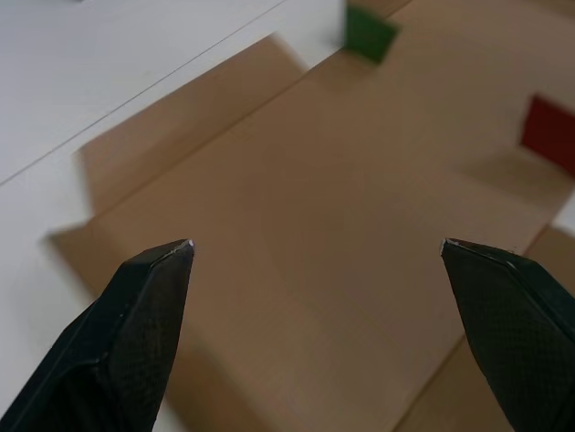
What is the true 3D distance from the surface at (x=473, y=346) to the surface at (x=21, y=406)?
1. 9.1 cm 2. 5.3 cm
1
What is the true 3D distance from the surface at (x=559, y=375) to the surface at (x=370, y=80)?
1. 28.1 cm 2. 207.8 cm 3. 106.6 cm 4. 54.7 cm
1
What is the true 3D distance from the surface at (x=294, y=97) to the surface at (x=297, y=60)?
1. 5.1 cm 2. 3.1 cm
1
